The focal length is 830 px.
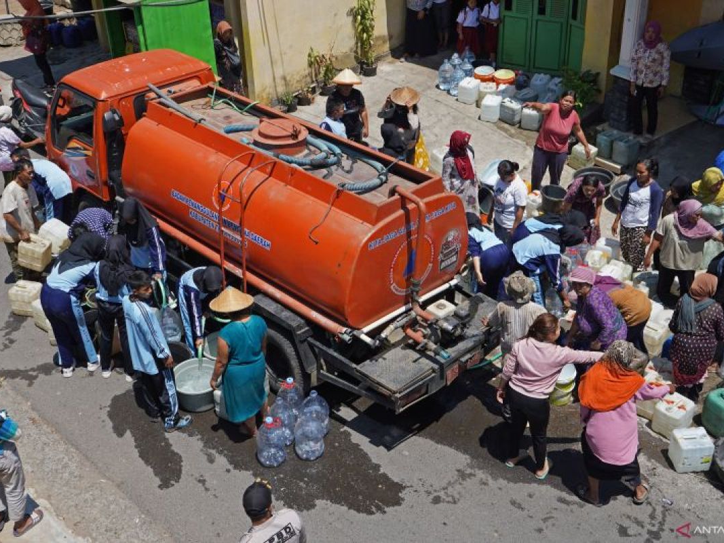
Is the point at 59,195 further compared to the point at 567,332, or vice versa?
the point at 59,195

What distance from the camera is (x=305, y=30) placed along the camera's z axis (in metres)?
14.1

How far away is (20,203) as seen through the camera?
364 inches

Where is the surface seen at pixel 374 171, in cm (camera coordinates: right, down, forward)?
(12, -95, 788)

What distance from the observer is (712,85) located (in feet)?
40.5

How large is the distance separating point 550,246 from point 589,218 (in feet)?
5.43

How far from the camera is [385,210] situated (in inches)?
270

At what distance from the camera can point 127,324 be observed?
7.15m

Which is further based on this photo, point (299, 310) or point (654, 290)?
point (654, 290)

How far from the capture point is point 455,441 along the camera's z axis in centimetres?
754

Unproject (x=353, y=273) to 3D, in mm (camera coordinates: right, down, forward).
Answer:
(-72, 14, 6758)

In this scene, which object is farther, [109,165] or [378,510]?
[109,165]

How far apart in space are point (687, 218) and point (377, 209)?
3417mm

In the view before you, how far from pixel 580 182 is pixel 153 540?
5.72 m

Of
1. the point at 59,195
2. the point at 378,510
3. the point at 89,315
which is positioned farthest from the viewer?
the point at 59,195

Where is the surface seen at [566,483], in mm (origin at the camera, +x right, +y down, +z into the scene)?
(1725, 1791, 7011)

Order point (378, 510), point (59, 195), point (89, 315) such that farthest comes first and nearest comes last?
point (59, 195), point (89, 315), point (378, 510)

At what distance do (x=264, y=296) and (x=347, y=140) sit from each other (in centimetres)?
184

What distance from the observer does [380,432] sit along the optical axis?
302 inches

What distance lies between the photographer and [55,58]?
1638cm

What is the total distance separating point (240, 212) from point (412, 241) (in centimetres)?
168

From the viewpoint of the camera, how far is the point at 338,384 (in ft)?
24.3

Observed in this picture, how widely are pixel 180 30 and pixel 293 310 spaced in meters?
7.19
